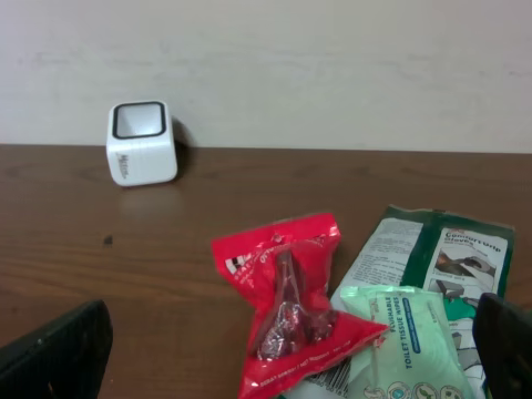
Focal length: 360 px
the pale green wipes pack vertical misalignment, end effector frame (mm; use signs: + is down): 118
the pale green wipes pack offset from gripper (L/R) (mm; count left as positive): -74
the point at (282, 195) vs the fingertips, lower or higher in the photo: higher
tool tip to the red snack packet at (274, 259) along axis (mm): 155
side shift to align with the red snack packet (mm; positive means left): 11
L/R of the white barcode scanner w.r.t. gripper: left
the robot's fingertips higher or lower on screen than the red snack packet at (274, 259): lower
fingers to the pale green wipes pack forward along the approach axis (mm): 88
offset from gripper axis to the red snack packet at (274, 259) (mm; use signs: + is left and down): (11, 84)
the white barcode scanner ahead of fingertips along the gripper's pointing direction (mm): 387
